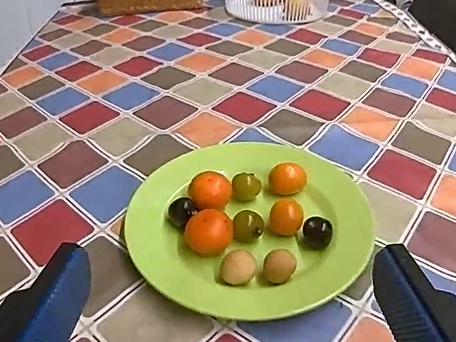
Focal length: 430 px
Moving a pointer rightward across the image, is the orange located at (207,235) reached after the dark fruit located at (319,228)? no
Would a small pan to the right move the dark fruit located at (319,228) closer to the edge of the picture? no
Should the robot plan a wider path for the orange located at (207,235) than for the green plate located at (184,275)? no
